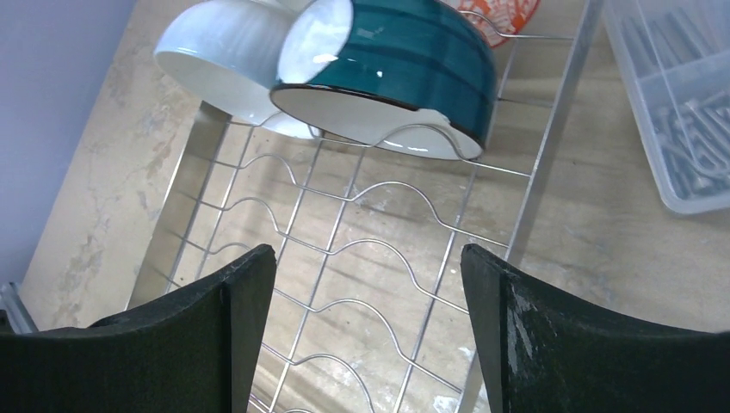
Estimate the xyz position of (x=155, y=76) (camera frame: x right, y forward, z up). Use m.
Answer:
(-0.322, 0.549, 0.203)

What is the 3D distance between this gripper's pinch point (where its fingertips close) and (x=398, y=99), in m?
0.063

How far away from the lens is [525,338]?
89 mm

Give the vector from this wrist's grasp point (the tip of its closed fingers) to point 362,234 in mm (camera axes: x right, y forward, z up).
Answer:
(-6, 146, -2)

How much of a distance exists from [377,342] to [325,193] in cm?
13.0

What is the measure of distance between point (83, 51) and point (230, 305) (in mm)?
781

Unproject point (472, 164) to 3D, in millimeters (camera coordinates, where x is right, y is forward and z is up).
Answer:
(70, 261, 34)

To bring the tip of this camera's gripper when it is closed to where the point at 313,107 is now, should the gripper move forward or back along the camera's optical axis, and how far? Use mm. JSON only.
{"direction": "forward", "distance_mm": 68}

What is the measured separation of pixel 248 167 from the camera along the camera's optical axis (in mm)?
388

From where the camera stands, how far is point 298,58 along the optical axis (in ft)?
0.521

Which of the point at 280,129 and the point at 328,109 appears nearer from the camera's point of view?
the point at 328,109

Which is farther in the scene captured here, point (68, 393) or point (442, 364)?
point (442, 364)

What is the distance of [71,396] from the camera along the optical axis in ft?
0.174

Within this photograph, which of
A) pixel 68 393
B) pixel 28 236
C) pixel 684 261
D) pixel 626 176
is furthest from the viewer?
pixel 28 236

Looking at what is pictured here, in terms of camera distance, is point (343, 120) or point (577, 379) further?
point (343, 120)

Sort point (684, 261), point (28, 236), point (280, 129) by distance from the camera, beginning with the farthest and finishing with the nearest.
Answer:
point (28, 236), point (280, 129), point (684, 261)

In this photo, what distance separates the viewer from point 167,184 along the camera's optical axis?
46.8 cm

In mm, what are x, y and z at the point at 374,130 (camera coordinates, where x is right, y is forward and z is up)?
(1, 245, 54)

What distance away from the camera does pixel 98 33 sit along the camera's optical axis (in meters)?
0.655

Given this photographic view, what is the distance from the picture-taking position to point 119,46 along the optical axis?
25.63 inches

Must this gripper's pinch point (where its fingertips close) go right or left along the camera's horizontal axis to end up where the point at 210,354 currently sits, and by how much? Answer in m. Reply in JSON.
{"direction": "left", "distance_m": 0.037}

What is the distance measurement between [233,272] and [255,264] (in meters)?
0.014

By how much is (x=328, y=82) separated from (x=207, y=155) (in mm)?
230

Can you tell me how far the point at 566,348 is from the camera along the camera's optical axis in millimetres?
70

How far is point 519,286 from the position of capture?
0.099 m

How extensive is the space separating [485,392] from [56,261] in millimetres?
684

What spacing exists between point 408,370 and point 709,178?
0.195 metres
